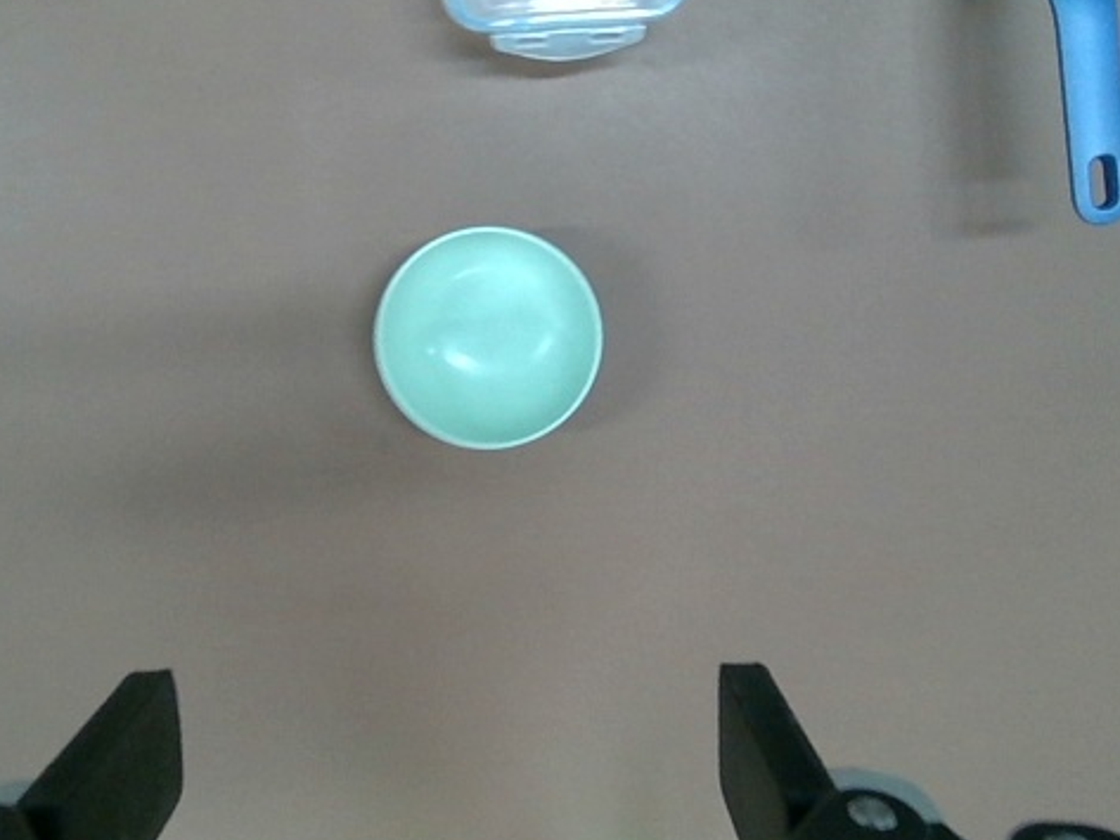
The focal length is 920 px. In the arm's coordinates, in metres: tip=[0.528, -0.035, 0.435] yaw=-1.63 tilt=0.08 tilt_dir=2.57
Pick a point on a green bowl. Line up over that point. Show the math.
Green bowl: at (486, 332)
Going straight down, the gripper lands at: (511, 322)
Error right in the image ≈ -0.016 m
Error up in the image ≈ -0.007 m
Image right, in the arm's axes = (cos(yaw), sin(yaw)) = (cos(-1.63), sin(-1.63)) = (-0.059, -0.998)
Image up, in the arm's axes = (-sin(yaw), cos(yaw)) = (0.998, -0.059)
Move = error right · image right + error up · image up = -0.016 · (-0.059, -0.998) + (-0.007) · (0.998, -0.059) = (-0.006, 0.016) m
Goal = tip + move = (0.528, -0.035) + (-0.006, 0.016) = (0.522, -0.019) m
Length of the move = √((-0.006)² + 0.016²) = 0.017 m
Lined up already (within 0.02 m)? 0.017 < 0.02, so yes
